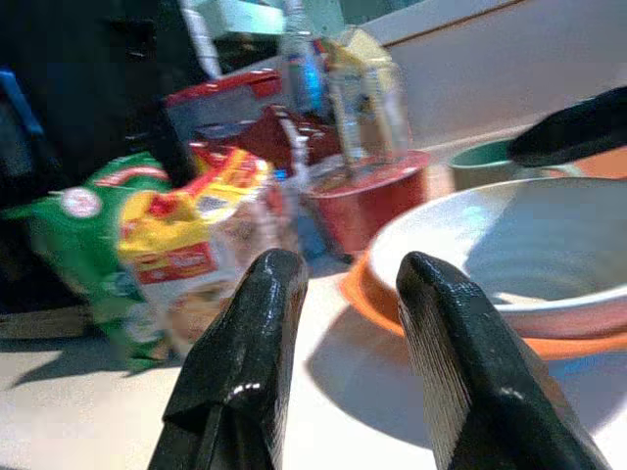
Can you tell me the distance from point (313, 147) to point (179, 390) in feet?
1.362

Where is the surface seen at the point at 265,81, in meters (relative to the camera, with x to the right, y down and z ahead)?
(-0.068, -0.199, 0.514)

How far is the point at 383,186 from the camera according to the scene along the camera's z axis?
36.2 cm

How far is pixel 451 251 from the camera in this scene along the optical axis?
285mm

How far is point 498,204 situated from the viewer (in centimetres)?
28.8

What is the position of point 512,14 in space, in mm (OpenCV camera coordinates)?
(267, -302, 539)

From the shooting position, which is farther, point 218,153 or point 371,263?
point 218,153

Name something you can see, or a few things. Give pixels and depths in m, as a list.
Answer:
- bowl (529, 255): 0.273 m

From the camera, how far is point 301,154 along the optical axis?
435 mm

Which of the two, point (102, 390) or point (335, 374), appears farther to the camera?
point (102, 390)

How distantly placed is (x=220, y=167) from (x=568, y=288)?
29.3cm

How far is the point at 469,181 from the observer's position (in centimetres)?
33.4

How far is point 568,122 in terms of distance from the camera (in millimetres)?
218

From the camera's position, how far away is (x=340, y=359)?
0.281 meters

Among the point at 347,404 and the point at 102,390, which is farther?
the point at 102,390

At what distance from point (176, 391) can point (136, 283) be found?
0.891ft

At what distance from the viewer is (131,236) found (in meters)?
0.301

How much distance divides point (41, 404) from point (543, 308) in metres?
0.397
